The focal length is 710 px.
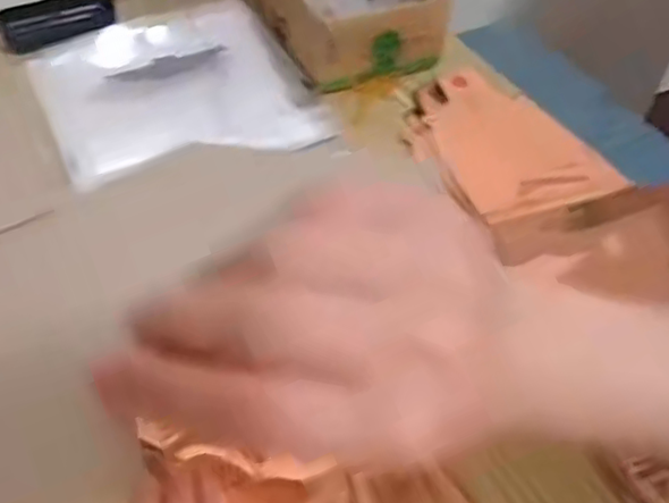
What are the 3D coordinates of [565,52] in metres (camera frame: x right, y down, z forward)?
(0.464, -0.404, 1.468)

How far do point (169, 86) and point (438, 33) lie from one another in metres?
0.245

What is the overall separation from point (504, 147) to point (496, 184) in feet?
0.121

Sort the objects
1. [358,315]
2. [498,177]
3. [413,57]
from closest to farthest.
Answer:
[358,315], [498,177], [413,57]

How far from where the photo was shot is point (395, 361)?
162 mm

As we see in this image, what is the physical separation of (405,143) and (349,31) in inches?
4.19

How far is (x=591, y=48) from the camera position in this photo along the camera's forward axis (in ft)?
4.639

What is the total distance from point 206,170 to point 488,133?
25.9 centimetres

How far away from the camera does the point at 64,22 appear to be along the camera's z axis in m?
0.662

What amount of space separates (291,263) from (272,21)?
56.5cm

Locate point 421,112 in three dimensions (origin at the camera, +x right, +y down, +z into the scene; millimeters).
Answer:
(73, -119, 613)

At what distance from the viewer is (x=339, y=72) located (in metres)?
0.615

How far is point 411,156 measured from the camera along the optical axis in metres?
0.579

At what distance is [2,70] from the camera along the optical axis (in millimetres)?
622

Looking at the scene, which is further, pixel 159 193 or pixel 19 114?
pixel 19 114

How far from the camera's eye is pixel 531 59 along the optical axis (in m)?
1.548

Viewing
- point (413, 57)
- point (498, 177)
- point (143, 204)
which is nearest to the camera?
point (143, 204)

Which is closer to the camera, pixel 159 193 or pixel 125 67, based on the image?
pixel 159 193

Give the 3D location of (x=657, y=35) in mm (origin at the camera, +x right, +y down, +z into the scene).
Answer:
(558, -377, 1273)

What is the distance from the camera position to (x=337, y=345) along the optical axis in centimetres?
16.1

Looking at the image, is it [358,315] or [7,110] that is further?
[7,110]

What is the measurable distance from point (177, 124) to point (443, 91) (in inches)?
9.18

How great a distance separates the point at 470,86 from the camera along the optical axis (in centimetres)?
62.8
